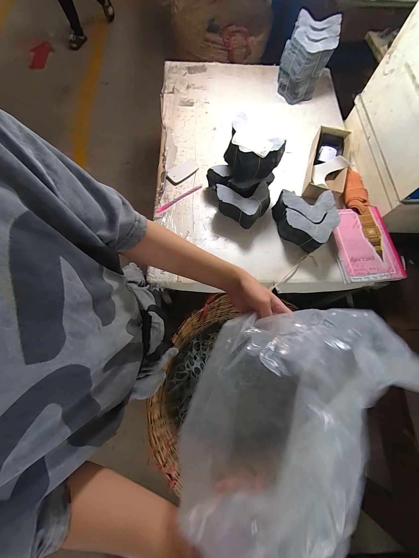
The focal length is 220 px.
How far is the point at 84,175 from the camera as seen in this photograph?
0.987 feet

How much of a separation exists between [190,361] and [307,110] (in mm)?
1183

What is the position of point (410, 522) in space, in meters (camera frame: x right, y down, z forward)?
(0.638, 0.771, 0.692)

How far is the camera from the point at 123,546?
0.30 meters

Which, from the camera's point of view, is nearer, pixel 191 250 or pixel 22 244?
pixel 22 244

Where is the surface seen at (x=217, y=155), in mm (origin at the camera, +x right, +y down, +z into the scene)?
(32, -463, 820)

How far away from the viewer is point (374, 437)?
2.958 feet

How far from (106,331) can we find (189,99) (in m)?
1.02

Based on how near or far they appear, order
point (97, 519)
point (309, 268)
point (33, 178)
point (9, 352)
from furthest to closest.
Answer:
point (309, 268) → point (97, 519) → point (33, 178) → point (9, 352)

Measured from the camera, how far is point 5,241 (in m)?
0.20

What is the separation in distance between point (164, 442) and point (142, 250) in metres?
0.72

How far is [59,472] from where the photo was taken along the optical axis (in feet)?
0.86

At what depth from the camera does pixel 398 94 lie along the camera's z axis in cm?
64.8

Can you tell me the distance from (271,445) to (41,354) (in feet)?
0.99

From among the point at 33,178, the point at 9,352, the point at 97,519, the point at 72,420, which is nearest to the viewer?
the point at 9,352

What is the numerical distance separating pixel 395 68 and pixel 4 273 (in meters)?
1.04

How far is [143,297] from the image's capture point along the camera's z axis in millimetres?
535

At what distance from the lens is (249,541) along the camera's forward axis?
23.4 cm

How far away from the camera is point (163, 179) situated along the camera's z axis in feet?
2.55

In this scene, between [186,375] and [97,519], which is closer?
[97,519]

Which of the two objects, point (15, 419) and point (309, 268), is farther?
point (309, 268)

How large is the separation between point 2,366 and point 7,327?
0.03 m

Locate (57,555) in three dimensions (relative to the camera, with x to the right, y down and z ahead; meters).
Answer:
(-0.778, 1.416, 1.130)
